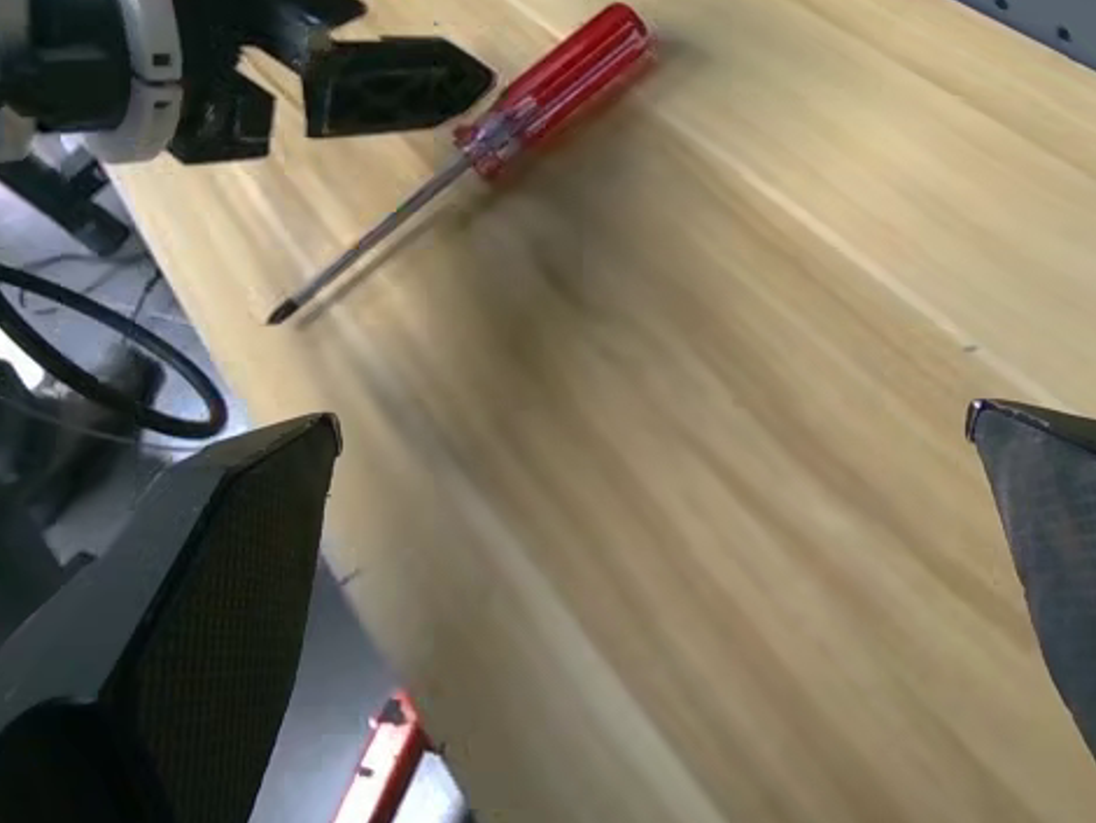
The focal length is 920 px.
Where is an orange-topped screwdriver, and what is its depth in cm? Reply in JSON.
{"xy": [600, 57], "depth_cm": 33.9}
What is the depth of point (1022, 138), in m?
0.29
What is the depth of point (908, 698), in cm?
22.6
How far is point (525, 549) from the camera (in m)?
0.28
